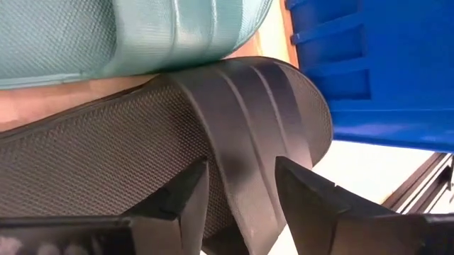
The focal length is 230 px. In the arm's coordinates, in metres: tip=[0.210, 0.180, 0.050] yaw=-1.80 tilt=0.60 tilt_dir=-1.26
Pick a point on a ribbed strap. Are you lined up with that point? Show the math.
Ribbed strap: pixel (244, 134)
Spot straight below the gripper: (244, 165)
Gap right in the picture ≈ 0.002 m
Gap up in the picture ≈ 0.014 m
Picture right, in the arm's axes = (cos(yaw), sin(yaw)) = (cos(-1.80), sin(-1.80)) = (-0.227, -0.974)
Picture up, in the arm's axes = (-sin(yaw), cos(yaw)) = (0.974, -0.227)
Move = gap right × picture right + gap up × picture up = 0.002 × (-0.227, -0.974) + 0.014 × (0.974, -0.227) = (0.013, -0.005) m
Target = tip + move = (0.210, 0.180) + (0.013, -0.005) = (0.223, 0.175) m
Length of the move = √(0.013² + (-0.005)²) = 0.014 m
Lined up (within 0.02 m)? 0.014 < 0.02, so yes
